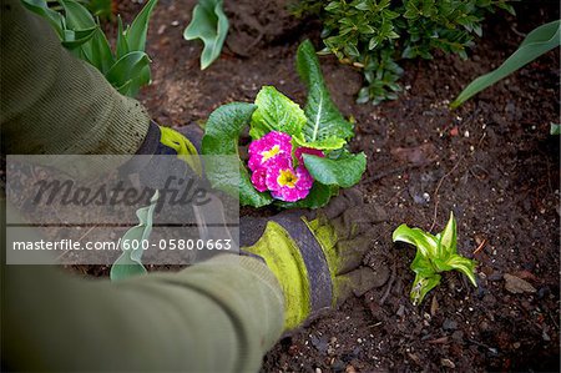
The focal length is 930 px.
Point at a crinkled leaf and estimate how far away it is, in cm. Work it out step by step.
Location: (319, 101)
Opposite edges: (302, 43), (339, 146)
Span in pixels = √((339 - 302)² + (146 - 43)²) = 109 px
True span ≈ 14.1 cm
Depth = focal length · true span / span in pixels = 930 · 14.1 / 109 = 120.3 cm
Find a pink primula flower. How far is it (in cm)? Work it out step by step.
Location: (288, 181)
Opposite edges: (267, 171), (308, 191)
Span in pixels = √((308 - 267)² + (191 - 171)²) = 46 px
True span ≈ 5.5 cm
Depth = focal length · true span / span in pixels = 930 · 5.5 / 46 = 111.2 cm
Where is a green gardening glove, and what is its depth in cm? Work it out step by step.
Location: (318, 253)
Opposite edges: (242, 251), (378, 235)
Span in pixels = √((378 - 242)² + (251 - 235)²) = 137 px
True span ≈ 16.6 cm
Depth = focal length · true span / span in pixels = 930 · 16.6 / 137 = 112.7 cm
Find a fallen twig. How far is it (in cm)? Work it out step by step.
Location: (436, 192)
Opposite edges: (429, 231), (460, 157)
Span in pixels = √((460 - 429)² + (231 - 157)²) = 80 px
True span ≈ 10.6 cm
Depth = focal length · true span / span in pixels = 930 · 10.6 / 80 = 123.2 cm
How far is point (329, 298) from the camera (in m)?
1.121
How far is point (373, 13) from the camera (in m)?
1.150
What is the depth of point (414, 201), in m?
1.223
